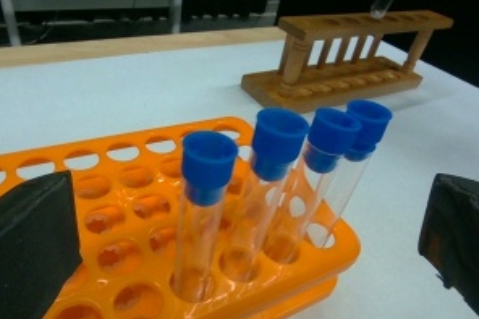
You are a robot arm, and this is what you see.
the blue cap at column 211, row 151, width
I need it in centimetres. approx. 1.4 cm
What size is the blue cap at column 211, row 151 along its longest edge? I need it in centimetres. approx. 2.2 cm
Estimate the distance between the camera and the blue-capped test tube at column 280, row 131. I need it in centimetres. approx. 10.2 cm
